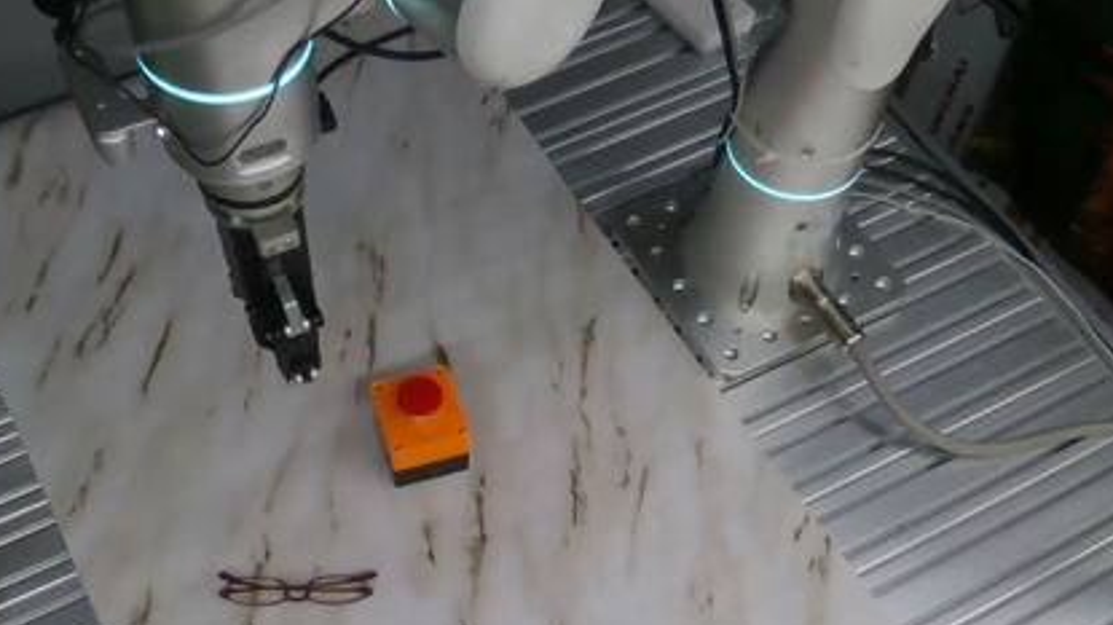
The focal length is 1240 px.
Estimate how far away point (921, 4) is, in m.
0.911
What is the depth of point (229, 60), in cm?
66.0
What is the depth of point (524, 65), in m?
0.652
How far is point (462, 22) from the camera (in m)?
0.627
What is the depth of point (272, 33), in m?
0.659
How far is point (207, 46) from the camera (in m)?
0.649
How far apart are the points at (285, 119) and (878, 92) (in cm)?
52.1
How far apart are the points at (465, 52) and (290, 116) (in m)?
0.130
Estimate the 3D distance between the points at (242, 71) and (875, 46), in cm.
50.8
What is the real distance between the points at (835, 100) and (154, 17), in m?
0.571
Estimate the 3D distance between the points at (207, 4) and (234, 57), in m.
0.038
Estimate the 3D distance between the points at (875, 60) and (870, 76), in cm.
2.0
